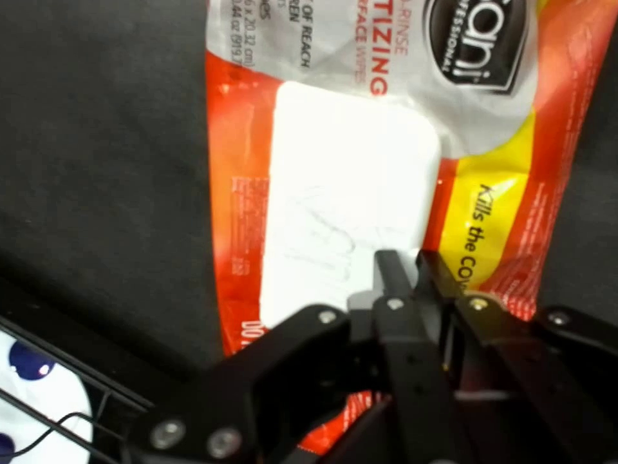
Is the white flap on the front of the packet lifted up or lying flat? The white flap is lying flat against the packet.
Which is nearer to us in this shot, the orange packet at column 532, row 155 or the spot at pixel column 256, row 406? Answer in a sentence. The orange packet at column 532, row 155 and the spot at pixel column 256, row 406 differ in depth, and the closer of them is the spot at pixel column 256, row 406.
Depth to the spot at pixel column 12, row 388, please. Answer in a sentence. The distance from the camera to the spot at pixel column 12, row 388 is 0.289 meters.
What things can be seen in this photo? Wipes packet, black gripper, dark surface, white item with dark spots
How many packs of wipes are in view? There is one pack of wipes.
